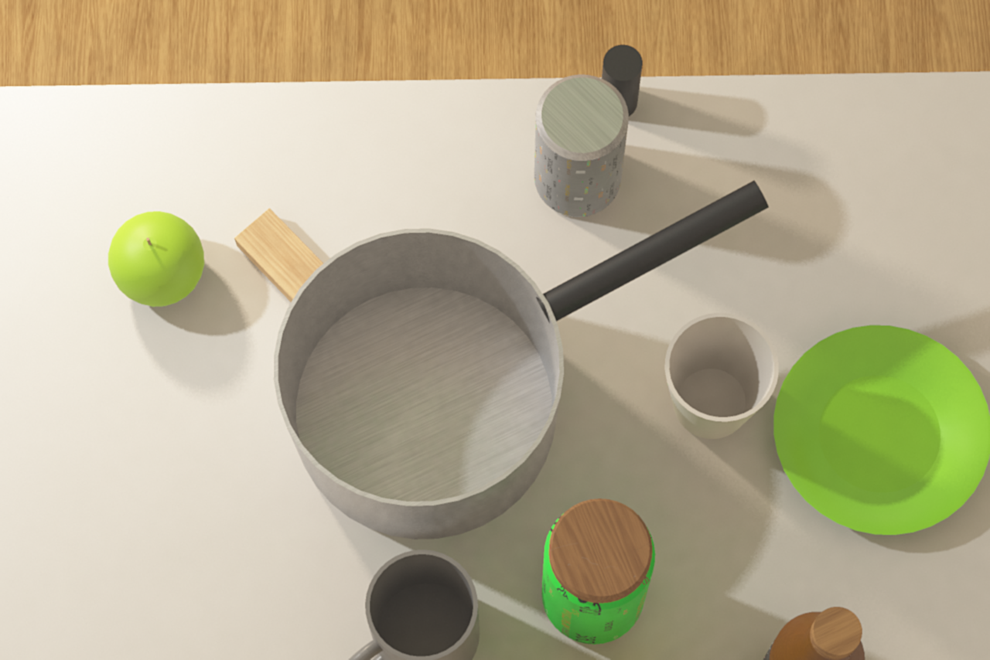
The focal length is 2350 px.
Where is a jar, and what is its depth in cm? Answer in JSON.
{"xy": [596, 570], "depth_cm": 153.1}
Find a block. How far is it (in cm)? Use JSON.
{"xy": [278, 253], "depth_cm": 174.3}
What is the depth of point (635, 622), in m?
1.665
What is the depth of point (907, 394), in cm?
172.2
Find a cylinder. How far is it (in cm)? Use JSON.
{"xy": [624, 73], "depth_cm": 172.7}
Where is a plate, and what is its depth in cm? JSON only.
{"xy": [882, 430], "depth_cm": 171.4}
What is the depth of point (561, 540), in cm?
153.7
